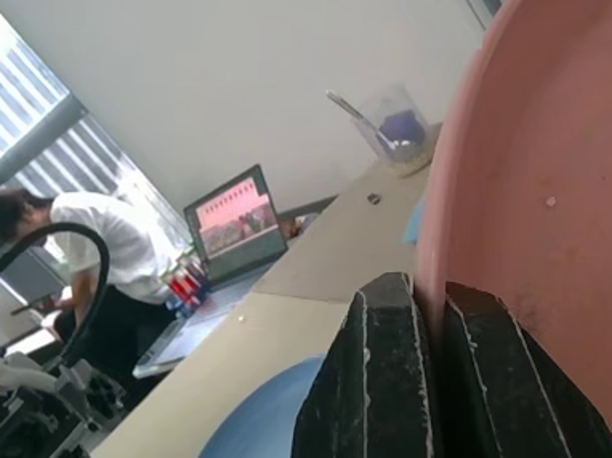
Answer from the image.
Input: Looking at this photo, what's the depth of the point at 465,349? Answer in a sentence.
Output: Measured from the camera, the point at 465,349 is 2.8 in away.
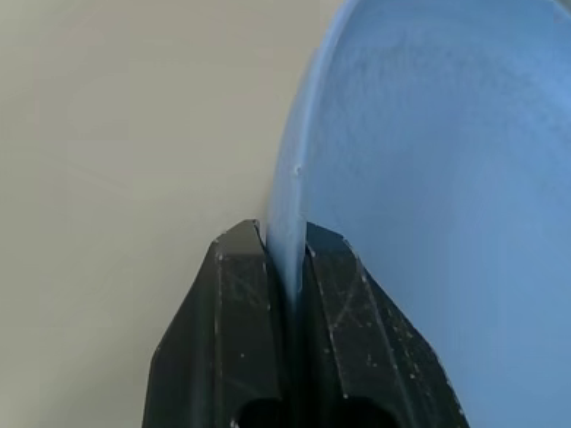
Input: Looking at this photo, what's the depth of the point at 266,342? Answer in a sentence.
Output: Measured from the camera, the point at 266,342 is 2.6 in away.
